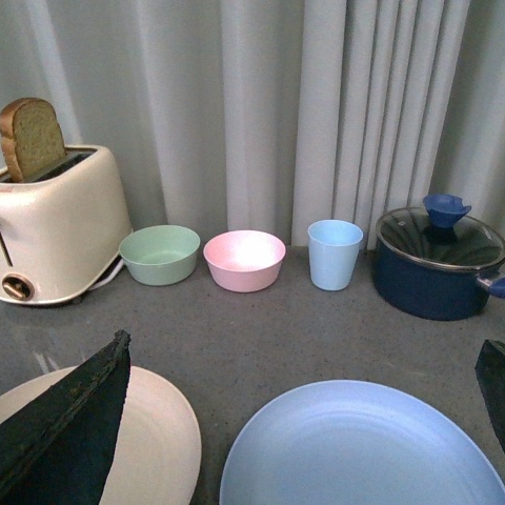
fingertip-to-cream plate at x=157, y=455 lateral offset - left 11 centimetres
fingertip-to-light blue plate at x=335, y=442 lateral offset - right 5 centimetres
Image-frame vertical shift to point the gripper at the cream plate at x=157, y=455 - down
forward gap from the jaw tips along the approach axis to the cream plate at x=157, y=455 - 16 centimetres
